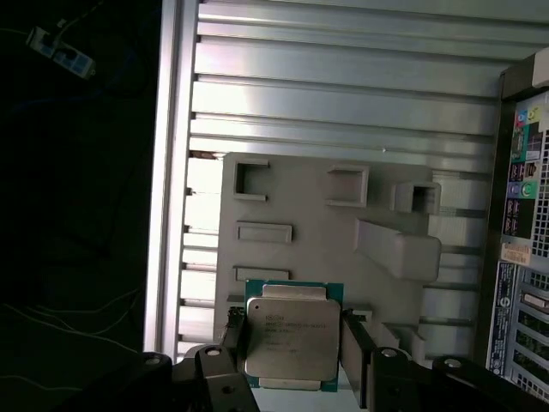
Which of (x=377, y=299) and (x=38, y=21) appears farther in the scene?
(x=38, y=21)

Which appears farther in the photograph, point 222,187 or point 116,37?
point 116,37

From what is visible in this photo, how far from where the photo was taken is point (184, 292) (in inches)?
14.42

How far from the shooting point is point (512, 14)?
1.125ft

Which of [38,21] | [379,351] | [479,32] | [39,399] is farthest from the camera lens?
[39,399]

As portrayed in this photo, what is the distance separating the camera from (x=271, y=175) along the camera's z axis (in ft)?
1.151

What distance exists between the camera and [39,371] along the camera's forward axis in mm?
1259

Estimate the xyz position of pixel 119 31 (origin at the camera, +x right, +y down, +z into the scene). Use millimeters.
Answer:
(-531, -628, 1166)

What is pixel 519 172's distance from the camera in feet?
1.059

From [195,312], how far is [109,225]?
3.214ft

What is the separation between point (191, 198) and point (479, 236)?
0.308m

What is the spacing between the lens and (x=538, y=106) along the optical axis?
30.5 cm

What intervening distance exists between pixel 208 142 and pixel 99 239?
3.394 ft

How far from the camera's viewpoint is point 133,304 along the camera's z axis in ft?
4.028

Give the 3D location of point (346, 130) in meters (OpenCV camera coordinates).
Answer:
(0.077, -0.086, 0.354)

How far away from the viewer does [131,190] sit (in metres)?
1.200

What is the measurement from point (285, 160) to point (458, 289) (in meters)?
0.232
